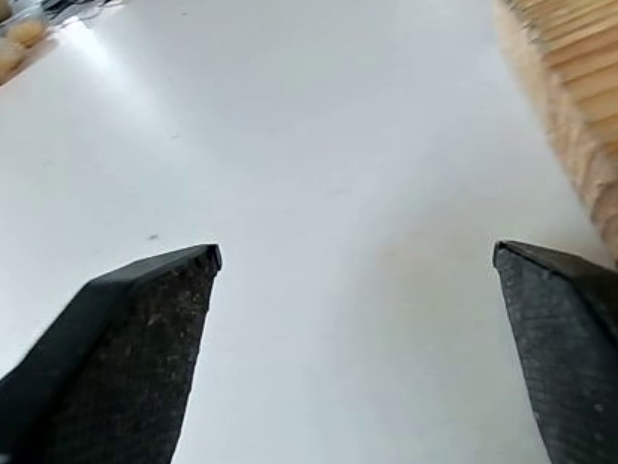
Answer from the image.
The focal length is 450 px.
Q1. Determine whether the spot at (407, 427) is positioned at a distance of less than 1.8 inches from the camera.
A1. no

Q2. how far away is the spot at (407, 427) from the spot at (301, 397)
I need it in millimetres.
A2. 26 millimetres

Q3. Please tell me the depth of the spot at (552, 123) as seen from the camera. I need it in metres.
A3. 0.11 metres

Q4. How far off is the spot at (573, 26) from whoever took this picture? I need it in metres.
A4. 0.11 metres

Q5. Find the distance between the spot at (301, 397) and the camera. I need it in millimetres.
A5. 104 millimetres

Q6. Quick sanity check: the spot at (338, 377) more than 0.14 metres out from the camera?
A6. no

